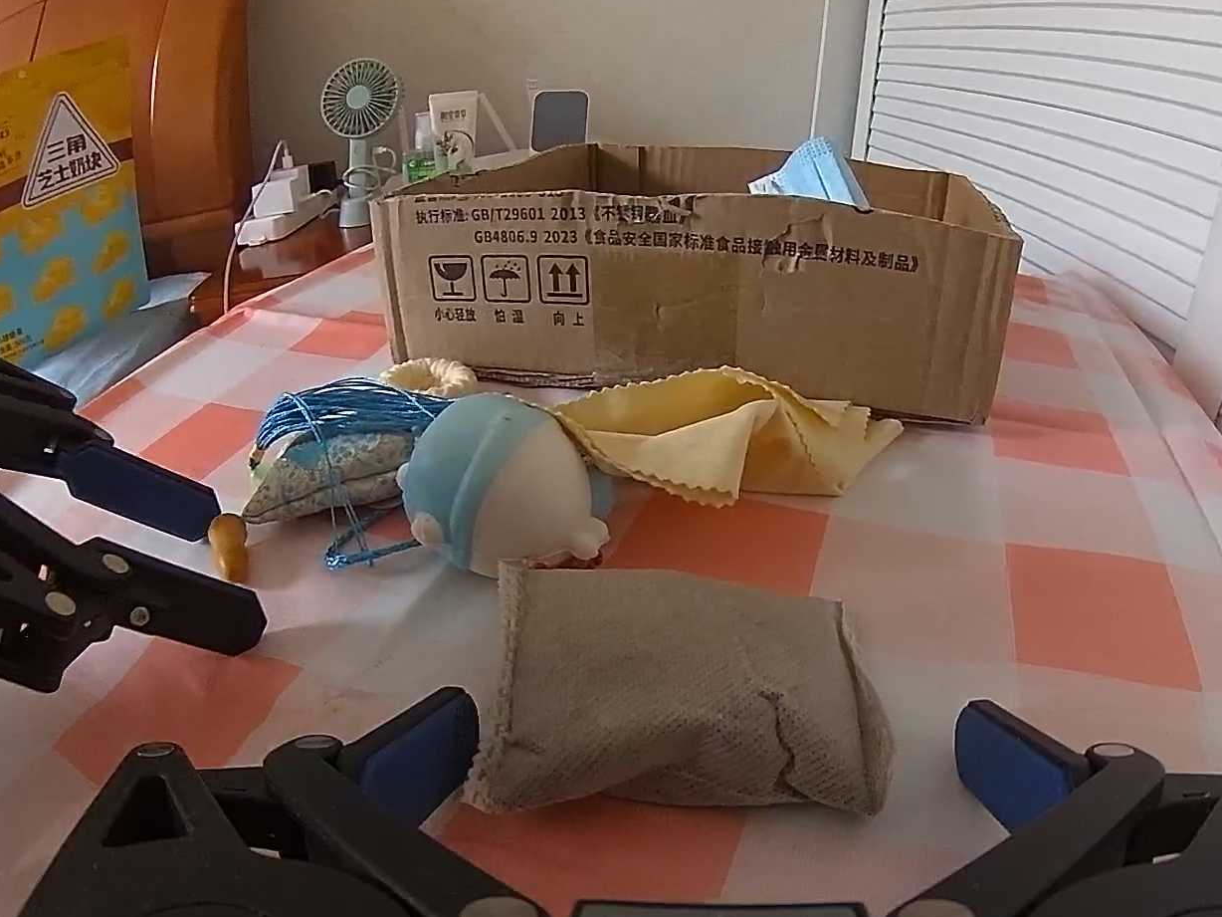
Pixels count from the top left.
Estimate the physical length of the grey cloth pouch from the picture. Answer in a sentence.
A ruler laid along the grey cloth pouch would read about 0.077 meters.
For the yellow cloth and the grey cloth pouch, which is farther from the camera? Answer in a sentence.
Given the yellow cloth and the grey cloth pouch, the farther one from the lens is the yellow cloth.
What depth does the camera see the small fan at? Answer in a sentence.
In this image, the depth of the small fan is roughly 0.702 meters.
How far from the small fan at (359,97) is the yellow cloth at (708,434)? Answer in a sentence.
The distance from the yellow cloth at (708,434) to the small fan at (359,97) is 0.828 meters.
